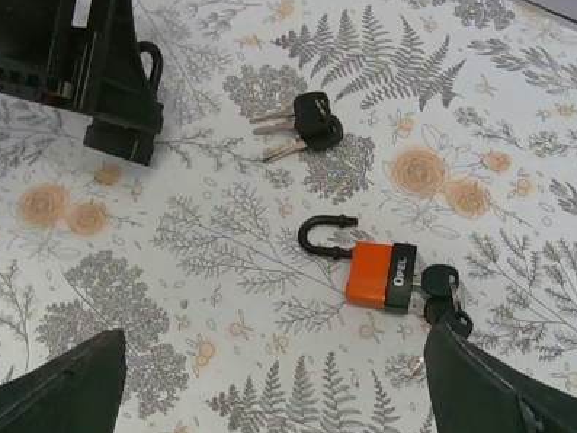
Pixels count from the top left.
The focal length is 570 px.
Seen from the camera, the point at x=256, y=141 lies at a depth of forty-five centimetres.
When the point at x=377, y=204 and the point at x=63, y=60 are compared by camera distance, the farther is the point at x=377, y=204.
The distance from the camera to the point at x=487, y=378 is eleven centimetres.
